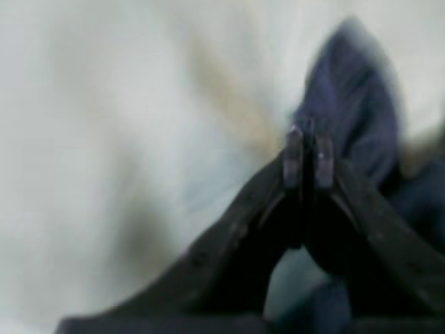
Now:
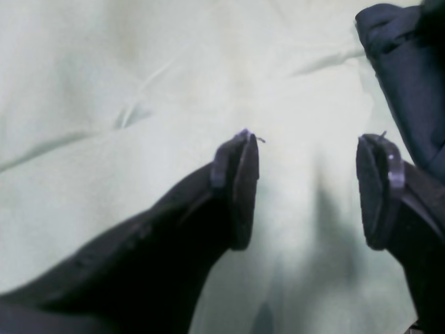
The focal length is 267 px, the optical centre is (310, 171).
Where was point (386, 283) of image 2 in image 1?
out of view
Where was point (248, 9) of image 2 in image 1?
[207, 155]
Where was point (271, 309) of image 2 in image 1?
out of view
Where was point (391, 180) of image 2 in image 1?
moved
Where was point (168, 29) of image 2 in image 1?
[83, 238]
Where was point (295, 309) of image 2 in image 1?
out of view
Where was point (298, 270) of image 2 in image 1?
out of view
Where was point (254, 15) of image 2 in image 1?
[219, 166]
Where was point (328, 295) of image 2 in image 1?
out of view
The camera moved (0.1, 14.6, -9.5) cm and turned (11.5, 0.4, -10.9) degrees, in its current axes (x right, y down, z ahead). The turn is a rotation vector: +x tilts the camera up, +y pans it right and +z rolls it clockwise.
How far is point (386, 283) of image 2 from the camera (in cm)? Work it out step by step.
In image 1: out of view, so can't triangulate
Depth ≈ 19.5 cm
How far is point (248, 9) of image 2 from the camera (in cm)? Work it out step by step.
In image 1: (207, 155)
Lens distortion: small
Corrected for the turn = (207, 155) rotated by (-11.5, -0.4, 10.9) degrees = (205, 189)
Parallax in y = 189 - 9 = 180 px
Pixels from centre = 189 - 171 = 18 px
Depth = (focal length · move down - pixels from centre · move ahead) / parallax = (267 · 14.6 - 18 · (-9.5)) / 180 = (3898.2 - (-171)) / 180 = 4069.2 / 180 = 22.6 cm
